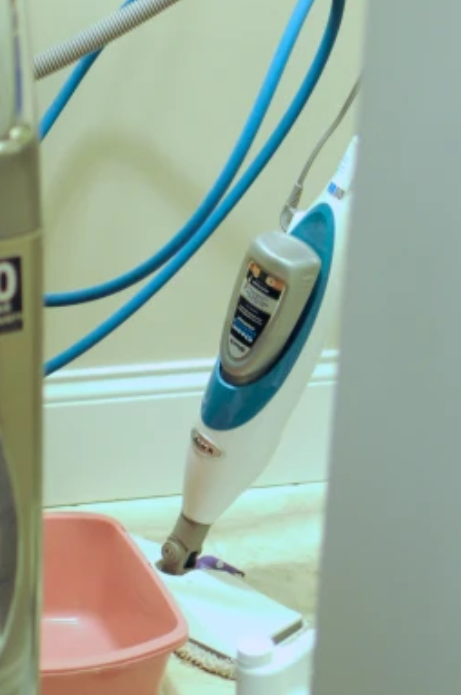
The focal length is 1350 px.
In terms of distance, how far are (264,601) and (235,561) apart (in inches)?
5.6

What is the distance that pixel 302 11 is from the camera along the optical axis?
1.47m

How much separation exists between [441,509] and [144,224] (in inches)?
46.0

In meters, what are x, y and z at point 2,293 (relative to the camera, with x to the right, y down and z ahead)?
(-0.15, -0.03, 0.86)

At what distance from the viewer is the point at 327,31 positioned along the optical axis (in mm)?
1464

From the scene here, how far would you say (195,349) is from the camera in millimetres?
1884

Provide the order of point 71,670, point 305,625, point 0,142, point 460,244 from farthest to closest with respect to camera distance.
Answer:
point 305,625 → point 71,670 → point 0,142 → point 460,244

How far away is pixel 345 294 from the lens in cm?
74

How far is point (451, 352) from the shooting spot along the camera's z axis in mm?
641

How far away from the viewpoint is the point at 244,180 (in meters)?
1.70

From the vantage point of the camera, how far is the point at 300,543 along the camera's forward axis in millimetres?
1826

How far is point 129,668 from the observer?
1359 mm

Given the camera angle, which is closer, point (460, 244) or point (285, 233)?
point (460, 244)

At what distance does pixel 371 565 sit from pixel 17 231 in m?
0.31

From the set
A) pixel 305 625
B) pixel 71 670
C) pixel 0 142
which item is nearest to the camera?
pixel 0 142

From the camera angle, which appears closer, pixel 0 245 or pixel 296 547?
pixel 0 245

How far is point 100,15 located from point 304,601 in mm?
773

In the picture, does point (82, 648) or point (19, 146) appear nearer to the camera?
point (19, 146)

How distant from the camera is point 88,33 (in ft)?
4.82

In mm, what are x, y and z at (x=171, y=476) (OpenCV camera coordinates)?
(-83, 182, 1912)

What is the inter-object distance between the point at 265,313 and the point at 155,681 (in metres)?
0.40

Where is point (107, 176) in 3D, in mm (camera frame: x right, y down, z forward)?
(-159, -221, 1750)

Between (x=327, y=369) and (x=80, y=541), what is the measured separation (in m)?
0.53
